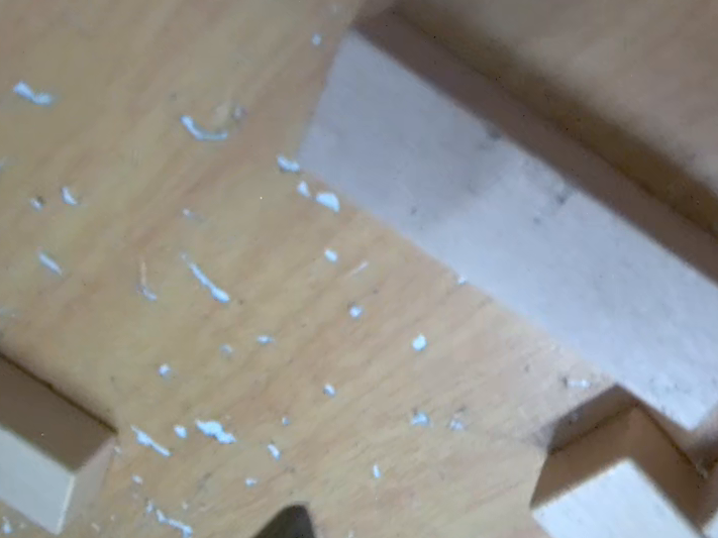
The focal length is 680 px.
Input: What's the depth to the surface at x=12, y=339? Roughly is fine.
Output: 23 centimeters
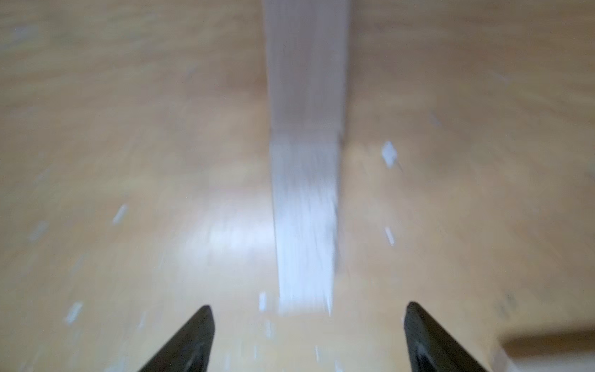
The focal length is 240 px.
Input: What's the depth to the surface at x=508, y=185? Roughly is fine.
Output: 13 centimeters
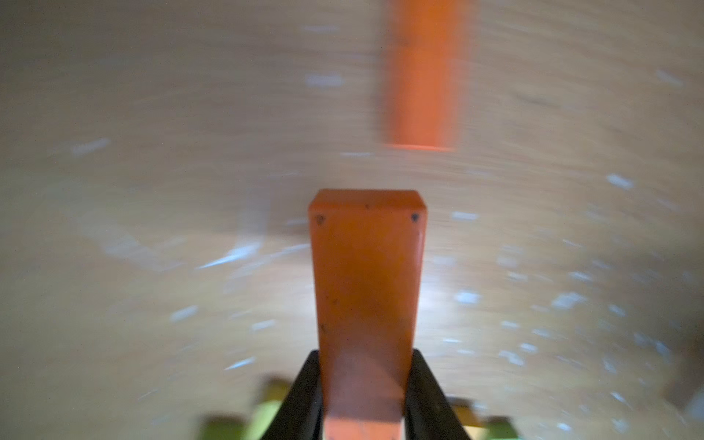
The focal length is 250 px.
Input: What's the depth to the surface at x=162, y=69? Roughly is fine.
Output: 11 centimeters
